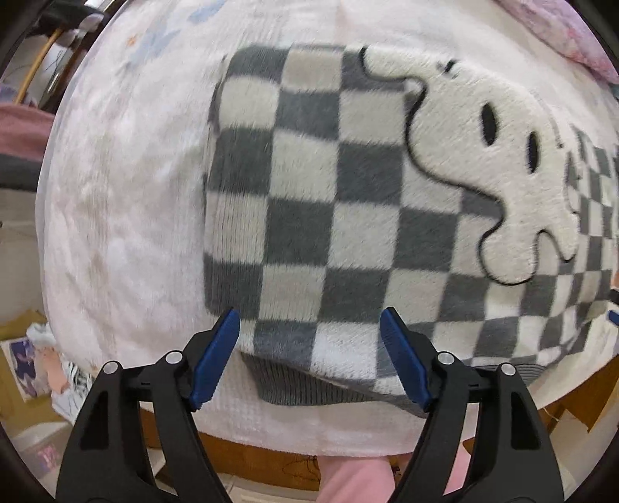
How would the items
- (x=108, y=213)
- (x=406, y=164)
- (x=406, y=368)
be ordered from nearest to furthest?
(x=406, y=368), (x=406, y=164), (x=108, y=213)

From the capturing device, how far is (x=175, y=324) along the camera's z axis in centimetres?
20.7

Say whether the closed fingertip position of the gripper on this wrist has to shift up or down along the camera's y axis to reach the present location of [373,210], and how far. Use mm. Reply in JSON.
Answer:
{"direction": "up", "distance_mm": 64}

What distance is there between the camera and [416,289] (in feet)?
0.559

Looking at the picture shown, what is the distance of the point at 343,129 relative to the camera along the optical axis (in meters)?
0.161

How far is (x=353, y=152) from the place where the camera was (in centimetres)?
16.3

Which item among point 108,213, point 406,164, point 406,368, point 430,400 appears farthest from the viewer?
point 108,213

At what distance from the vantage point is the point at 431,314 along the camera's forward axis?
0.171m

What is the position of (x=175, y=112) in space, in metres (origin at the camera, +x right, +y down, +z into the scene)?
(-0.145, -0.148, 0.195)

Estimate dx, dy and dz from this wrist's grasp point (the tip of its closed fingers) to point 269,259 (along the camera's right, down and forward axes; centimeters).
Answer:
(-2.9, -2.9, 3.6)

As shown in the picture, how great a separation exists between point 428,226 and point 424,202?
1.8cm

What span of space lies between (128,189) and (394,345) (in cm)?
29.4

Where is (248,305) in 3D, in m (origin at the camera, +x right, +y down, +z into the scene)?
(-0.046, 0.040, 0.168)

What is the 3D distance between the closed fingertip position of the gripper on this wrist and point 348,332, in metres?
0.058

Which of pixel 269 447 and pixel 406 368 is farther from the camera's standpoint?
pixel 269 447

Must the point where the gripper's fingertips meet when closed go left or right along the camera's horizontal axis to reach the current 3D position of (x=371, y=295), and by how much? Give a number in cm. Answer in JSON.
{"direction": "right", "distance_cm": 4.5}

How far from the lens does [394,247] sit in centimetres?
16.9

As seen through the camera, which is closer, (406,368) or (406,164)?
(406,368)

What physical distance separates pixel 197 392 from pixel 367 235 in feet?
0.473

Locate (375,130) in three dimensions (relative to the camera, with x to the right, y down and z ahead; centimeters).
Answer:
(4.8, -9.1, 16.0)

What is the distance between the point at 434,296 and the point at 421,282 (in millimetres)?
18

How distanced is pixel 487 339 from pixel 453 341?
0.127 feet

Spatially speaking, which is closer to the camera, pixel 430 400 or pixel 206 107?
pixel 430 400

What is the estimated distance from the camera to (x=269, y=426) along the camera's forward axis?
0.672 feet

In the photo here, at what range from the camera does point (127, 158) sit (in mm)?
211

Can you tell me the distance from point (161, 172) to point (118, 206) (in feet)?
0.272

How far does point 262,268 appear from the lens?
0.166 metres
